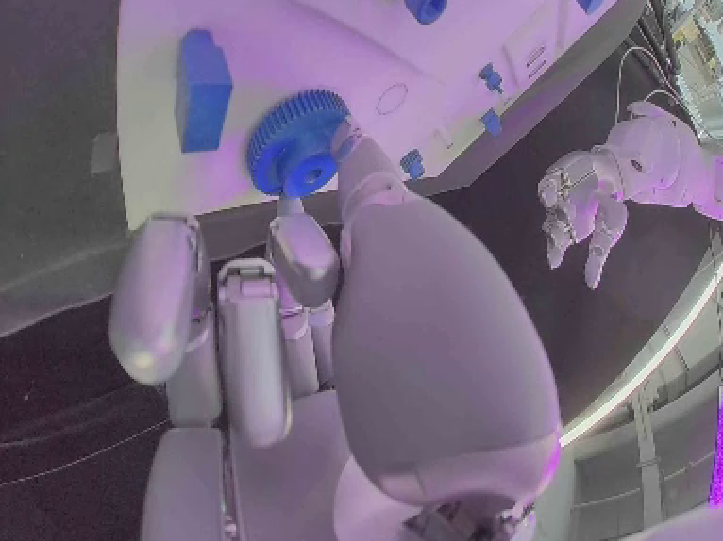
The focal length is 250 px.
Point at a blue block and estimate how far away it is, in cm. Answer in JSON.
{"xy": [204, 89], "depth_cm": 5.2}
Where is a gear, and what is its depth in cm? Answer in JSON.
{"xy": [295, 146], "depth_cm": 11.3}
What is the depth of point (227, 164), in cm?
11.6
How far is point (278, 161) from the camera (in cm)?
11.8
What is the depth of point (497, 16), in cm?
12.8
